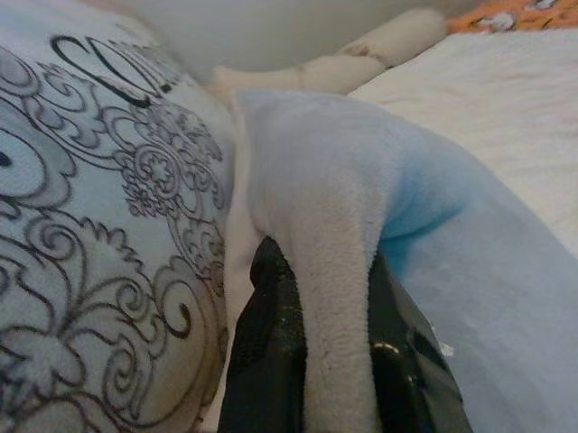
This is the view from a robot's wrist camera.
Question: Depth check: which is nearer the camera, the point at (328, 340) or the point at (78, 390)?
Answer: the point at (328, 340)

Question: Depth check: which is nearer the camera, the point at (378, 315) or the point at (179, 82)?
Answer: the point at (378, 315)

Question: Depth check: which is nearer the camera, the point at (72, 407) or the point at (377, 299)?
Answer: the point at (377, 299)

Question: What is the distance between the camera and the point at (37, 277)?
Answer: approximately 9.9cm

Question: What's the length of the vector from the point at (78, 390) to the point at (377, 299)?
Answer: approximately 8.6cm

